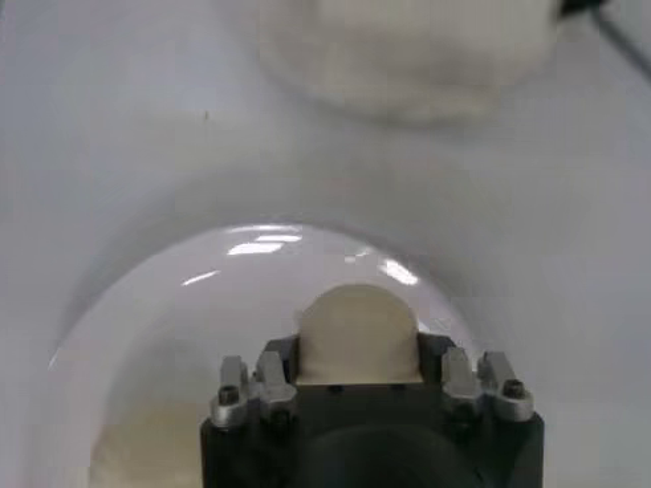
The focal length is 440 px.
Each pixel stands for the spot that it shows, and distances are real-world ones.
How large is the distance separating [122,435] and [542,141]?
0.376 meters

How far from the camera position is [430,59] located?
33.3 cm

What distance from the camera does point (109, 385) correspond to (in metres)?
0.298

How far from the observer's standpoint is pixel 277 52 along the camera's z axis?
33.8 cm

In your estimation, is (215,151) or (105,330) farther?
(215,151)

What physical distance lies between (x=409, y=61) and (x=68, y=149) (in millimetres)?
260

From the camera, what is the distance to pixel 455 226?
33.4cm

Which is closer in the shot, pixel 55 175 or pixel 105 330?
pixel 105 330

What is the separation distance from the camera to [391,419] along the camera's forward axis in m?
0.145

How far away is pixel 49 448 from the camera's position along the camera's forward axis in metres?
0.285

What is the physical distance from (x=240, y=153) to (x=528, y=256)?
0.235 metres

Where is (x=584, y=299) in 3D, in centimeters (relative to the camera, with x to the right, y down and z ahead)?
(20.5, 4.3, 33.3)

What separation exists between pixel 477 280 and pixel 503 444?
20.9 cm

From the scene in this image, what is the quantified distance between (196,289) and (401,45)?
0.233 meters

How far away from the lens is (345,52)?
0.333m

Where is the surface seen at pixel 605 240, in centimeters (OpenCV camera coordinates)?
(22.5, -0.3, 33.9)

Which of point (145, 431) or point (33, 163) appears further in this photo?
point (33, 163)

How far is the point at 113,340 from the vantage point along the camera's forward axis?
295mm

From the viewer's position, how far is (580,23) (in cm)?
35.7

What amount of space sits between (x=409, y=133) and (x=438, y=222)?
2.87 inches

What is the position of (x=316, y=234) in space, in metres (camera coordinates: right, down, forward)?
(-0.006, -0.007, 0.300)
